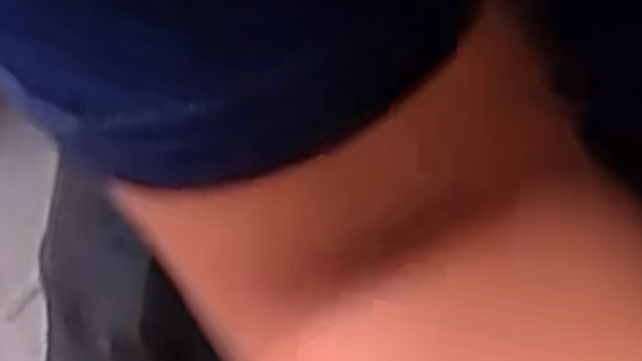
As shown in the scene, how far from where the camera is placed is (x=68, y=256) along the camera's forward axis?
0.55 meters

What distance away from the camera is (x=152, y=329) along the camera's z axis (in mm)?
543

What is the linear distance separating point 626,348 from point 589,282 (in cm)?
1.5

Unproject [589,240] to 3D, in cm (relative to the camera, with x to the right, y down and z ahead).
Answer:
(5.4, 1.2, 26.7)

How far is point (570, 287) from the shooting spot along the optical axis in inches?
10.33

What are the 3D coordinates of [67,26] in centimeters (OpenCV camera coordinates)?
(-5.3, -3.2, 26.8)

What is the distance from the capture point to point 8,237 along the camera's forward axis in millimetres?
1469

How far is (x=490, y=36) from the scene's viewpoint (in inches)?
11.00

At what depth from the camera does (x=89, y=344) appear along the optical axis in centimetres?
57.0

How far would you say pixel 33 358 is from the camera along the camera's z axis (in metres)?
1.33

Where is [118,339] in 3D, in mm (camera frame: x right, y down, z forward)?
(-86, 67, 556)

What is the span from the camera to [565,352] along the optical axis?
0.847 ft

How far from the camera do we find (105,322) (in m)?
0.56
